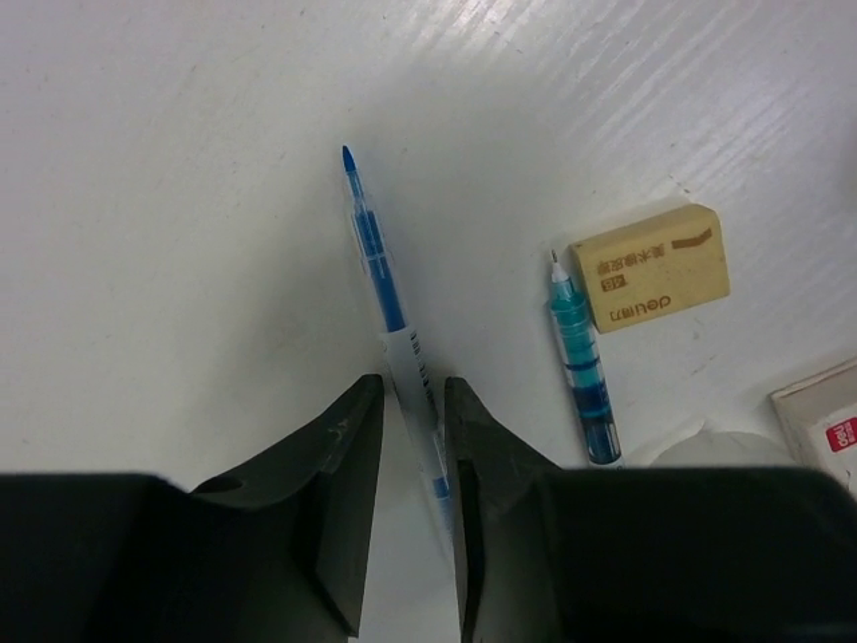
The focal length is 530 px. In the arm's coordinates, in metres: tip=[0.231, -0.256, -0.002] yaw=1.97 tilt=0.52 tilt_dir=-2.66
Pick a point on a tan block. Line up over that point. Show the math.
Tan block: pixel (659, 267)
Where the gripper would land: (411, 385)
Offset right in the picture: about 0.059 m
Offset up in the picture: about 0.038 m
Picture right, in the arm's axes = (cos(yaw), sin(yaw)) = (cos(1.97), sin(1.97)) = (-0.389, 0.921)
Picture up, in the arm's axes = (-sin(yaw), cos(yaw)) = (-0.921, -0.389)
Move = offset right * picture right + offset up * picture up = 0.059 * (-0.389, 0.921) + 0.038 * (-0.921, -0.389) = (-0.058, 0.040) m
New position = tip + move = (0.231, -0.256) + (-0.058, 0.040) = (0.173, -0.216) m
Length of the move = sqrt((-0.058)^2 + 0.040^2) = 0.070 m
Lined up to begin with (within 0.02 m)? 0.070 >= 0.02, so no
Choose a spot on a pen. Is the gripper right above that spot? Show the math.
Pen: pixel (572, 324)
Where the gripper would land: (411, 385)
Offset right in the picture: about 0.042 m
Offset up in the picture: about 0.022 m
Picture right, in the arm's axes = (cos(yaw), sin(yaw)) = (cos(1.97), sin(1.97)) = (-0.389, 0.921)
Picture up, in the arm's axes = (-sin(yaw), cos(yaw)) = (-0.921, -0.389)
Move = offset right * picture right + offset up * picture up = 0.042 * (-0.389, 0.921) + 0.022 * (-0.921, -0.389) = (-0.037, 0.030) m
New position = tip + move = (0.231, -0.256) + (-0.037, 0.030) = (0.194, -0.226) m
Length of the move = sqrt((-0.037)^2 + 0.030^2) = 0.048 m
Lined up (within 0.02 m)? 0.048 >= 0.02, so no
